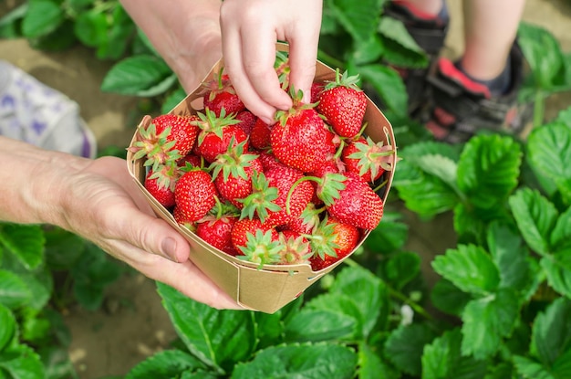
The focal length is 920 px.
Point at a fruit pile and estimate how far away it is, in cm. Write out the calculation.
Position in the image: (270, 173)
Edge pixels: (133, 156), (385, 182)
Size in the image = √((385 - 133)² + (182 - 156)²) = 253 px
Actual size ≈ 15.7 cm
Depth = focal length · actual size / size in the image = 920 · 15.7 / 253 = 57.1 cm
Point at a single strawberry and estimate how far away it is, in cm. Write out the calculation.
Position in the image: (300, 137)
Edge pixels: (292, 93), (308, 172)
Size in the image = √((308 - 292)² + (172 - 93)²) = 81 px
Actual size ≈ 4.9 cm
Depth = focal length · actual size / size in the image = 920 · 4.9 / 81 = 55.7 cm
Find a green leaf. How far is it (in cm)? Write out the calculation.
Position in the image: (210, 329)
Edge pixels: (157, 287), (250, 353)
Size in the image = √((250 - 157)² + (353 - 287)²) = 114 px
Actual size ≈ 8.7 cm
Depth = focal length · actual size / size in the image = 920 · 8.7 / 114 = 70.2 cm
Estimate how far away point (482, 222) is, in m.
0.81
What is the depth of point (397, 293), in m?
0.85
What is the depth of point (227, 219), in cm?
57.8
